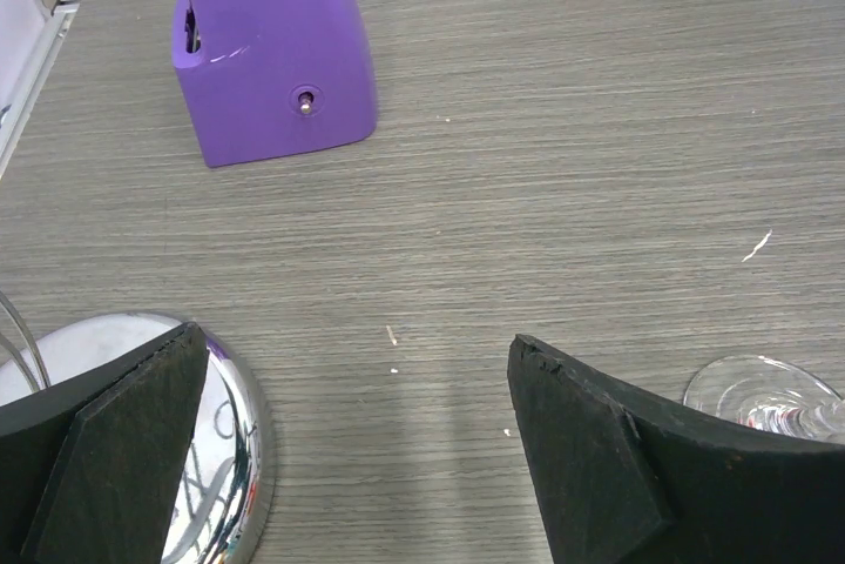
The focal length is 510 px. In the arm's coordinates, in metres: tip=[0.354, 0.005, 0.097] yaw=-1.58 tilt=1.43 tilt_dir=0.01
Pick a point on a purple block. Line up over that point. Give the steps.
Purple block: pixel (270, 55)
Where the gripper would land: (380, 427)
Offset right in the image ≈ -0.049 m
Offset up in the image ≈ 0.171 m
Image right, in the arm's axes = (cos(yaw), sin(yaw)) = (cos(-1.58), sin(-1.58)) = (-0.009, -1.000)
Image up, in the arm's axes = (-sin(yaw), cos(yaw)) = (1.000, -0.009)
Move = offset right × image right + offset up × image up = -0.049 × (-0.009, -1.000) + 0.171 × (1.000, -0.009) = (0.171, 0.047) m
New position = tip + move = (0.354, 0.005) + (0.171, 0.047) = (0.525, 0.052) m
Length of the move = √(0.171² + 0.047²) = 0.177 m
Lined up already (within 0.02 m)? 0.177 ≥ 0.02, so no
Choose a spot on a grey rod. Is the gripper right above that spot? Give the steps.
Grey rod: pixel (25, 331)
Where the gripper would land: (380, 427)
Offset right in the image ≈ -0.177 m
Offset up in the image ≈ 0.050 m
Image right, in the arm's axes = (cos(yaw), sin(yaw)) = (cos(-1.58), sin(-1.58)) = (-0.009, -1.000)
Image up, in the arm's axes = (-sin(yaw), cos(yaw)) = (1.000, -0.009)
Move = offset right × image right + offset up × image up = -0.177 × (-0.009, -1.000) + 0.050 × (1.000, -0.009) = (0.052, 0.177) m
New position = tip + move = (0.354, 0.005) + (0.052, 0.177) = (0.406, 0.182) m
Length of the move = √(0.052² + 0.177²) = 0.184 m
Lined up (within 0.02 m)? 0.184 ≥ 0.02, so no
